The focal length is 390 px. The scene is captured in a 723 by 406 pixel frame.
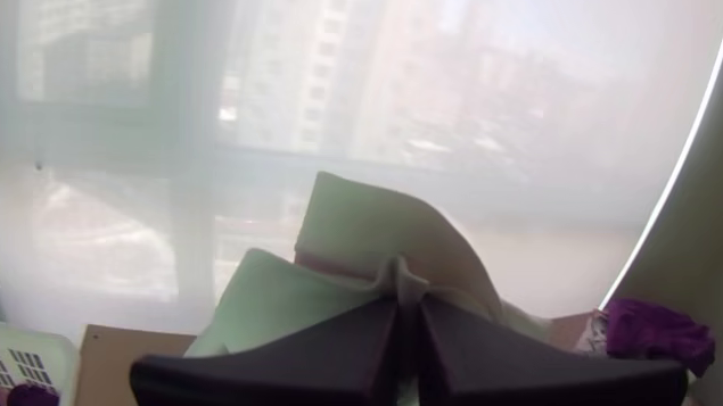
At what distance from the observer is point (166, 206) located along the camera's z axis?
0.689 metres

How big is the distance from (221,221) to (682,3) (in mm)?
1248

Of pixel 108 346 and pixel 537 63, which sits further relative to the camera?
pixel 537 63

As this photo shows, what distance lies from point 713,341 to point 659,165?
1.966 feet

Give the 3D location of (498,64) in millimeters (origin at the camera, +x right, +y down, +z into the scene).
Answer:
(259, -270, 691)

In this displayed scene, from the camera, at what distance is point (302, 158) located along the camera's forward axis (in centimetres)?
71.4

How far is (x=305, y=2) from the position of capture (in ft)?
1.890

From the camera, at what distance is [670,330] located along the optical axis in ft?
2.015

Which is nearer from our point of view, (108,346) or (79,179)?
(108,346)

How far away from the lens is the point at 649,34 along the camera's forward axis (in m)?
0.709

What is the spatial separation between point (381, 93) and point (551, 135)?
409 mm

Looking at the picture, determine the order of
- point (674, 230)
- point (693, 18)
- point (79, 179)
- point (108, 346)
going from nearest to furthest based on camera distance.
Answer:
point (108, 346), point (79, 179), point (693, 18), point (674, 230)

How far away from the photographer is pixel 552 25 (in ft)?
2.185

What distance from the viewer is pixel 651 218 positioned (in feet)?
3.409

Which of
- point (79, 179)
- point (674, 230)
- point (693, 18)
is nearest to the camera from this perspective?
point (79, 179)

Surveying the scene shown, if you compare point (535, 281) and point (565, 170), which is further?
point (535, 281)

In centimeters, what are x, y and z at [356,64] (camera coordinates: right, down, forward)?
(-1.1, -23.9, 64.8)

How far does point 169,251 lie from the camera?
735mm

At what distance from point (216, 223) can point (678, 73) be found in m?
1.222

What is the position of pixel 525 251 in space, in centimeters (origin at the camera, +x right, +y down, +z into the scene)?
(42.6, 12.9, 95.7)

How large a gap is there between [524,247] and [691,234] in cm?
93.4

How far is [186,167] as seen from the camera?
2.182 ft

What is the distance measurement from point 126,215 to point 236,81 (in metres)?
0.343
